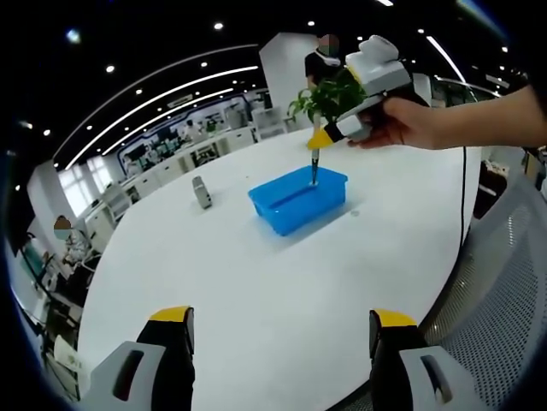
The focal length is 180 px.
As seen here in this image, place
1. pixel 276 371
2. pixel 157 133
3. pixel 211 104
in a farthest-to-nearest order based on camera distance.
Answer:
pixel 211 104 → pixel 157 133 → pixel 276 371

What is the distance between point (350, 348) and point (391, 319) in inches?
3.84

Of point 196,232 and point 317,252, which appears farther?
point 196,232

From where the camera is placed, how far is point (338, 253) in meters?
0.250

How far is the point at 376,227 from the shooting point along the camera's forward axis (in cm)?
27.2

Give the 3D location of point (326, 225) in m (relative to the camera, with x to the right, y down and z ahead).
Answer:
(0.075, 0.006, 0.306)

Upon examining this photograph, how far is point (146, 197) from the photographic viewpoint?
2.722 feet

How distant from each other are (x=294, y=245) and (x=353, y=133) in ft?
0.616

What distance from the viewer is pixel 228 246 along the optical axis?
0.320m

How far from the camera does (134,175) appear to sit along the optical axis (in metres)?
3.736

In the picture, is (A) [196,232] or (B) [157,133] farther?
(B) [157,133]

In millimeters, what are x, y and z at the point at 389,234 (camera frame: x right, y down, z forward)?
(169, 19, 252)

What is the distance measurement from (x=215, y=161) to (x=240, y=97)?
498.5 centimetres

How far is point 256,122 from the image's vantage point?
246.3cm

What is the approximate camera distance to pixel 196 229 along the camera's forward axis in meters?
0.395

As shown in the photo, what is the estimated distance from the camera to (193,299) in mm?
235

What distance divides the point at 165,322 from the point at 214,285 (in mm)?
191

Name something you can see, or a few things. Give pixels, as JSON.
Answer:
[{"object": "container", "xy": [299, 199]}]
